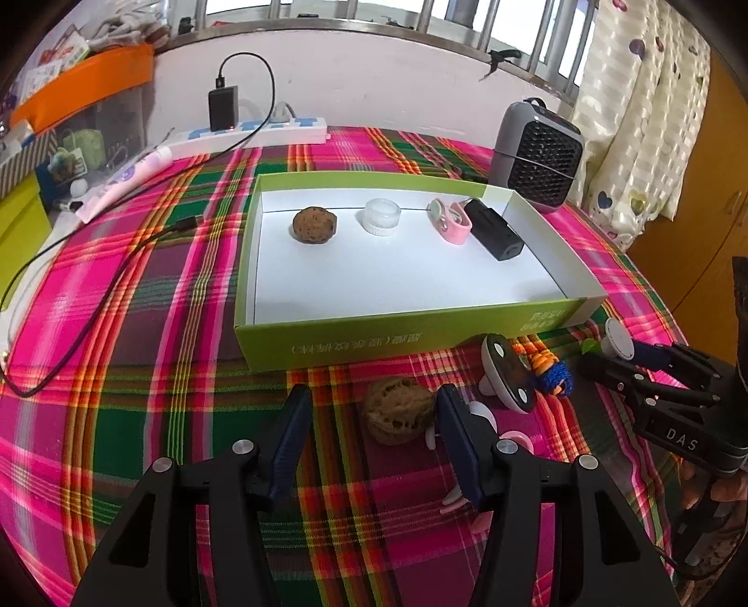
Check this for me: is the brown walnut wider than 5cm?
Answer: No
Looking at the brown walnut, would the pink holder @ x=450, y=223 have to come closer to the camera or go farther from it to end up there?
Answer: Closer
Destination is the black block @ x=493, y=229. Moving the brown walnut there: closer to the camera or farther from the camera?
Answer: Farther
The spot occupied by the black block @ x=493, y=229 is where the black charger @ x=224, y=108 needs to end up; what move in the camera's left/right, up/down and forward/back directions gets it there? Report lengths in cm. Roughly is fine.
Answer: Right by 30cm, down by 21cm, back by 6cm
Taking the black charger as the fixed target, in which direction, right or left, must the brown walnut travel within the frame?
Answer: Left
To reach the black charger, does the pink holder @ x=450, y=223 need to go left or right, judging by the image?
Answer: Left
Should the pink holder @ x=450, y=223 go down or up in the frame in order to reach the black charger?
Answer: Up
